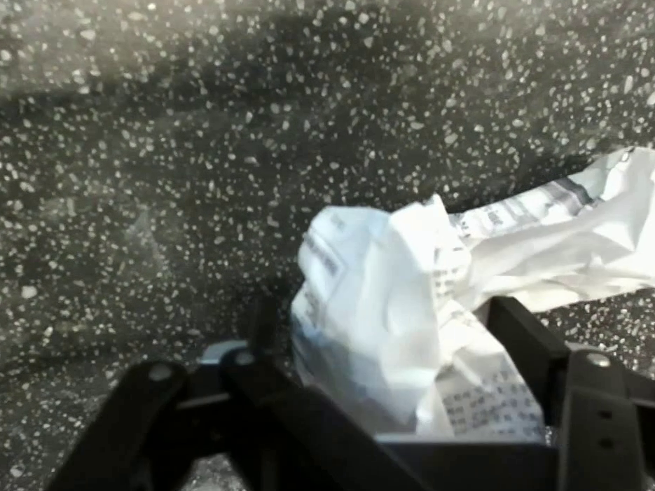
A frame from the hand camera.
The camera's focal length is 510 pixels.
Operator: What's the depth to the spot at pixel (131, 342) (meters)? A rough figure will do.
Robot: Close to 0.18 m.
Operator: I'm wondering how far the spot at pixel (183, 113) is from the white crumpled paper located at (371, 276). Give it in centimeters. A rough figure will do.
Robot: Around 8 cm.
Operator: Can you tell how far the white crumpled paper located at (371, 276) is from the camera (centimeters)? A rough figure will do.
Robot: 13 cm from the camera.
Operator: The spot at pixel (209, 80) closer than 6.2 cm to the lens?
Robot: No
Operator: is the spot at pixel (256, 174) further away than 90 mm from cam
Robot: Yes
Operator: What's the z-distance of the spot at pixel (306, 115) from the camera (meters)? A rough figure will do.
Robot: About 0.16 m from the camera.
